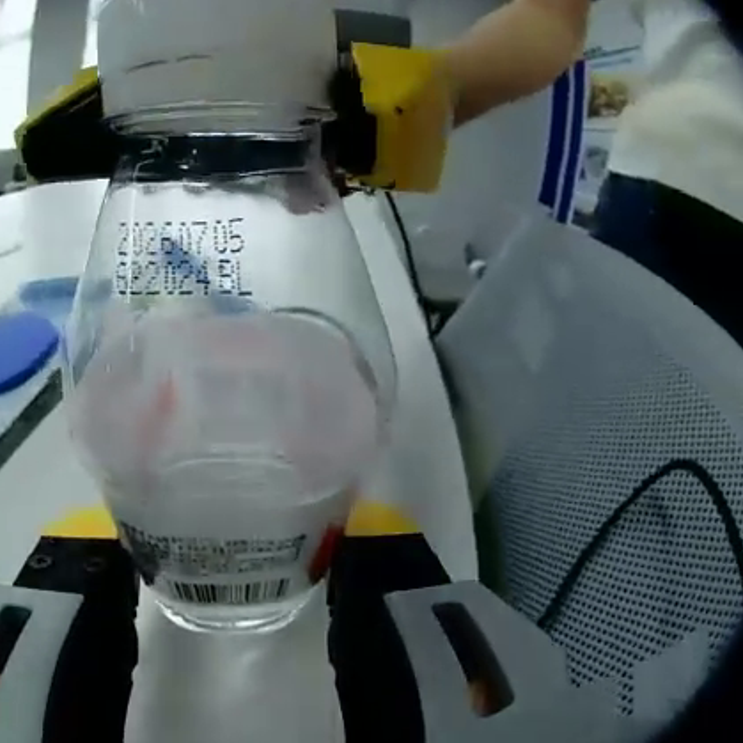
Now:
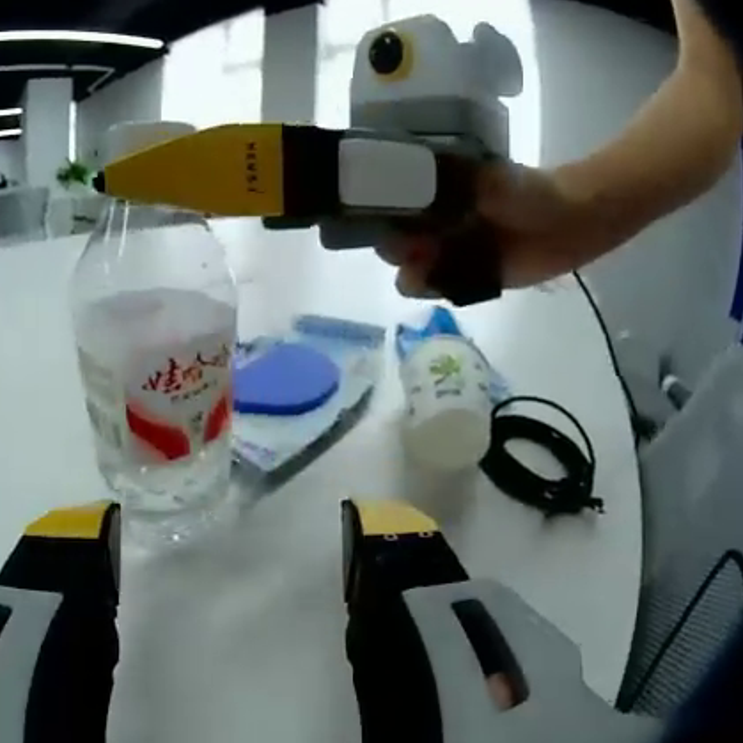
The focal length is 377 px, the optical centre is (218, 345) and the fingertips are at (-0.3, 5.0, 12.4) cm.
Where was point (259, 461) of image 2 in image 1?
out of view
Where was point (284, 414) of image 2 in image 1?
[2, 391]
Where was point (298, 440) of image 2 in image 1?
[10, 415]
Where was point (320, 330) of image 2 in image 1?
[48, 293]
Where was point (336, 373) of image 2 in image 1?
[54, 334]
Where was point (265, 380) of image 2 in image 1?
out of view
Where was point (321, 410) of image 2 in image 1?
[37, 377]
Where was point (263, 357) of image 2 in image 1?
out of view
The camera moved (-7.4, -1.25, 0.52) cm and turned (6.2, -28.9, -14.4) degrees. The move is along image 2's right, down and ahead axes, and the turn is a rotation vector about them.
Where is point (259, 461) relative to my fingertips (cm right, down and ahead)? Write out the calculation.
In image 1: out of view, so can't triangulate
Depth by eye ~ 20.0 cm
Right of the camera ~ 2.3 cm
Down from the camera ~ 6.4 cm
Offset = (right, down, depth) - fingertips = (2.3, 6.4, 20.0) - (-0.3, 5.0, 12.4) = (2.6, 1.4, 7.6) cm
Between the fingers? no
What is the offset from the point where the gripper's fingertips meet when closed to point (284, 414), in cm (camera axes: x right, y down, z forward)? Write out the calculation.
In image 1: (2, 391)
Lens distortion: too large to triangulate
Depth by eye ~ 25.5 cm
Right of the camera = (x - centre x) * depth / focal length = (284 - 218) * 25.5 / 377 = 4.5 cm
Down from the camera = (y - centre y) * depth / focal length = (414 - 345) * 25.5 / 377 = 4.7 cm
Offset = (right, down, depth) - fingertips = (4.5, 4.7, 25.5) - (-0.3, 5.0, 12.4) = (4.8, -0.3, 13.1) cm
Between the fingers? no
